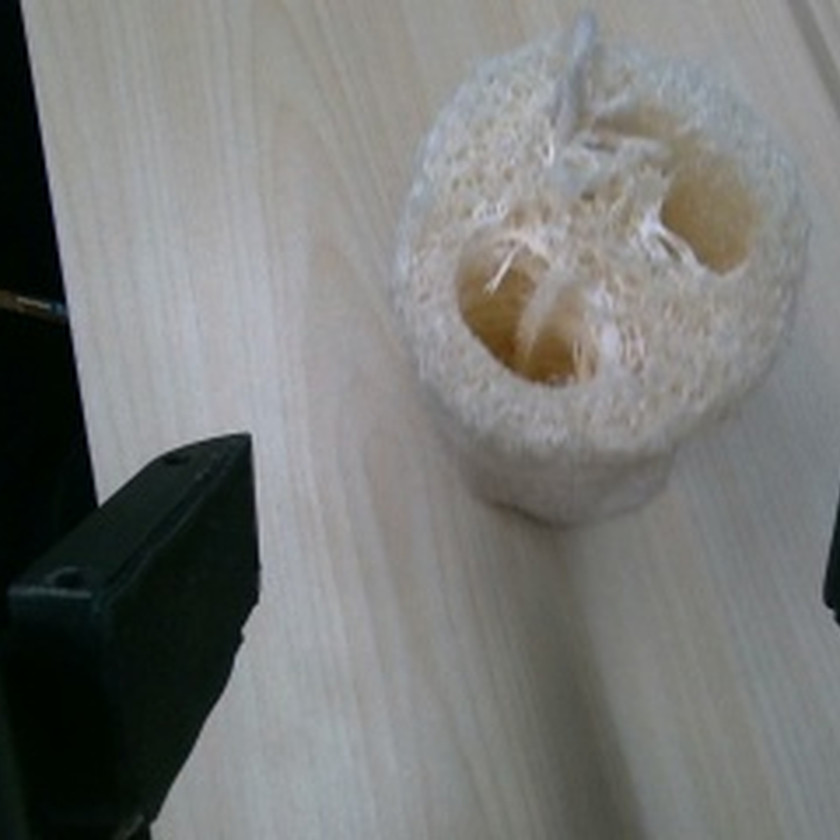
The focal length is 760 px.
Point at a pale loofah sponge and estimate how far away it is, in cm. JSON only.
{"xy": [607, 225], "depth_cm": 10.7}
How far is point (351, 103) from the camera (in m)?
0.205
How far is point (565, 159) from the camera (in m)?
0.108
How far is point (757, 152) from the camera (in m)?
0.106
